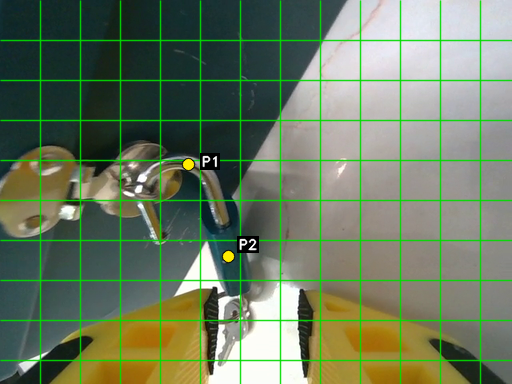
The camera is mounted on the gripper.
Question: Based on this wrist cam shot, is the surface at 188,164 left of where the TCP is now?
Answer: yep

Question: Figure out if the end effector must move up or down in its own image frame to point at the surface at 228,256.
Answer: up

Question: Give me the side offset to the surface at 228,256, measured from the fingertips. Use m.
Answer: left by 0.009m

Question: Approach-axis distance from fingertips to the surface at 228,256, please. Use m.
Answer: 0.009m

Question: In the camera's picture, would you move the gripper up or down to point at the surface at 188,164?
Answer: up

